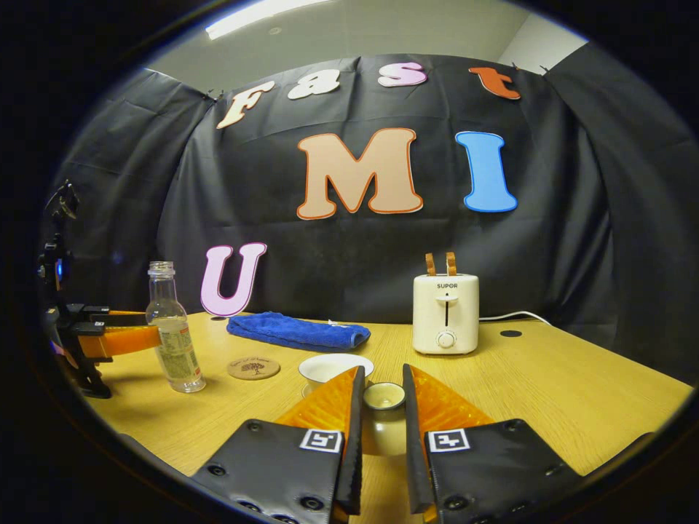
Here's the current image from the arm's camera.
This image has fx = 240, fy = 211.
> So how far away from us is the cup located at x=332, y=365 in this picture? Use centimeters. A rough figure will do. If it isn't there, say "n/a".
About 26 cm from the camera.
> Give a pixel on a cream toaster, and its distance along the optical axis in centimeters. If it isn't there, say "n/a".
x=445, y=313, 38 cm
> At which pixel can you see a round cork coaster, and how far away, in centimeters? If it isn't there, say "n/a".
x=253, y=367, 34 cm
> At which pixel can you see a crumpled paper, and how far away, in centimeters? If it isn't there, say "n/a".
n/a
